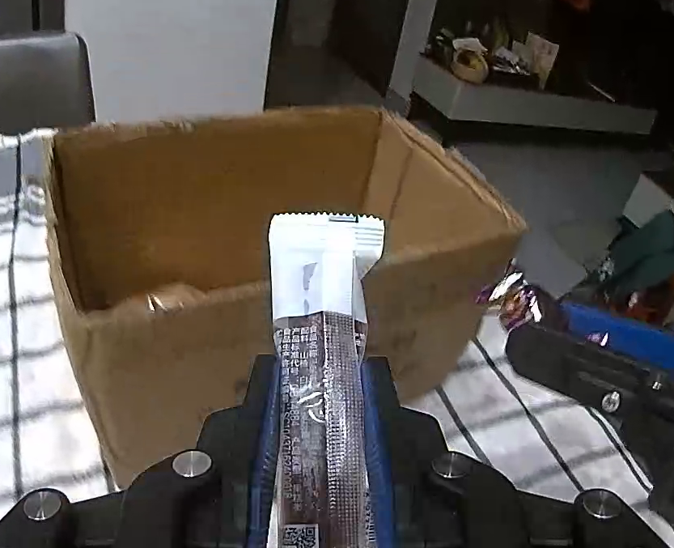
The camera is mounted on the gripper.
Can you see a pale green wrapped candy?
no
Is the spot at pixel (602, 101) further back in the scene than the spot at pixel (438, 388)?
yes
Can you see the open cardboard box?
yes
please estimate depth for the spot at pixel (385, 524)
7.5 centimetres
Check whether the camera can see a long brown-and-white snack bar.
yes
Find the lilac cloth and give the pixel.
This photo doesn't show any lilac cloth.
